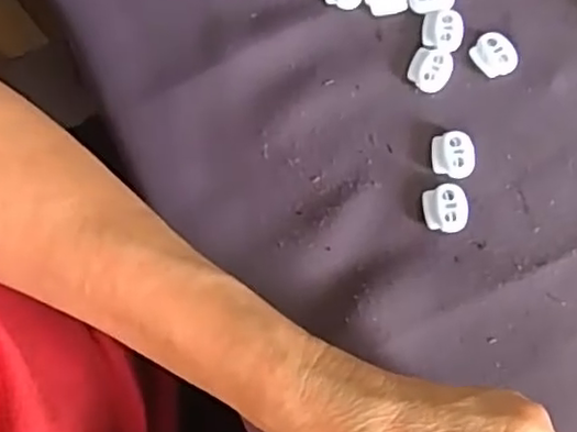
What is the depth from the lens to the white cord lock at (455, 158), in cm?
32.2
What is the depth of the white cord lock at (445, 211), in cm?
31.4
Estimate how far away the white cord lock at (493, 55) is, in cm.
33.8
